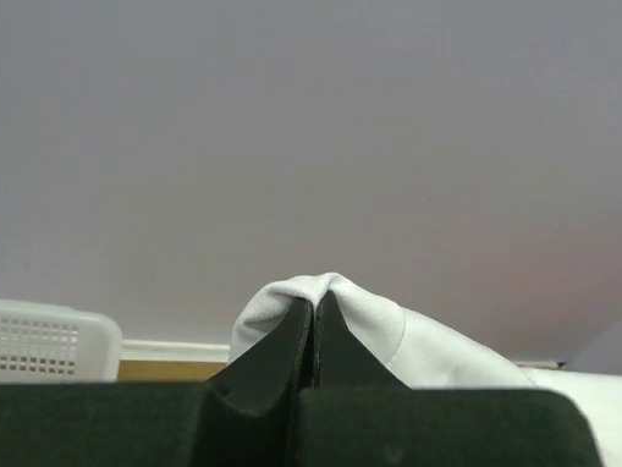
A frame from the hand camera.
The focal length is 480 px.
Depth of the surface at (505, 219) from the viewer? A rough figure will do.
627 mm.
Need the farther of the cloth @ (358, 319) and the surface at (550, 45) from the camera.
The surface at (550, 45).
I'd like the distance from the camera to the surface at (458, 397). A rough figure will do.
33 mm.
